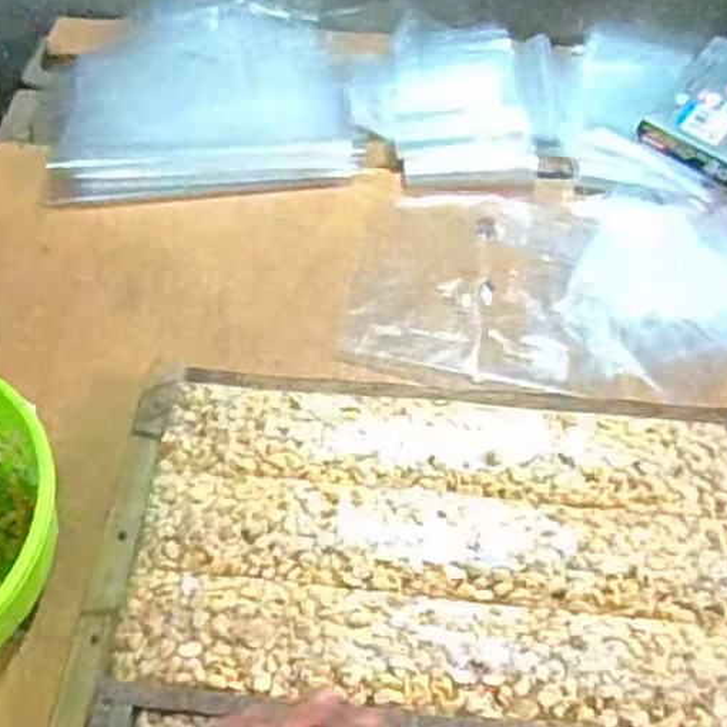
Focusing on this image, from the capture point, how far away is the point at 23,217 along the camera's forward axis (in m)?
0.72

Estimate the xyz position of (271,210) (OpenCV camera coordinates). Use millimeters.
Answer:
(-83, -138, 735)

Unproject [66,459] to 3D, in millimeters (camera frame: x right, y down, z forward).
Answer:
(-219, 71, 599)

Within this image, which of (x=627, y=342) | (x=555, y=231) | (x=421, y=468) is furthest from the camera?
(x=555, y=231)

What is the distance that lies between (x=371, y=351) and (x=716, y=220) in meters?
0.32

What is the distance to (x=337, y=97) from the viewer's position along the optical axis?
2.563 feet

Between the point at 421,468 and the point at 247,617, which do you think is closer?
the point at 247,617

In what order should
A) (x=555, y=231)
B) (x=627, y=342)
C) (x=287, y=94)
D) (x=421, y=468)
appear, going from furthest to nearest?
(x=287, y=94)
(x=555, y=231)
(x=627, y=342)
(x=421, y=468)

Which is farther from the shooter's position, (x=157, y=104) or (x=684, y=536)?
(x=157, y=104)

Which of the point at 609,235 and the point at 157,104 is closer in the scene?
the point at 609,235

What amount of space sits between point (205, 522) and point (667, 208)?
0.47 metres

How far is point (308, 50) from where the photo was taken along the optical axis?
819 millimetres

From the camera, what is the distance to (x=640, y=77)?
0.78m

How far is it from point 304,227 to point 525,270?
196 mm

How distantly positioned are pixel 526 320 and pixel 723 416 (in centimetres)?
16.2

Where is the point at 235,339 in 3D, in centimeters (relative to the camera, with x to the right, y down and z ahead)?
(-10.4, -1.9, 66.2)

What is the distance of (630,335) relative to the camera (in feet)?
2.11

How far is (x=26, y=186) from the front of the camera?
0.74 meters

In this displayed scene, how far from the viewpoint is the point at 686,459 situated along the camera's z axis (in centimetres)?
52.6

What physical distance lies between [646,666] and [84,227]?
0.56 meters

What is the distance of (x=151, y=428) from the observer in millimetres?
570

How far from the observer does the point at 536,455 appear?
52.4 centimetres

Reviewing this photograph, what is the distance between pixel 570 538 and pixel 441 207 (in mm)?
332
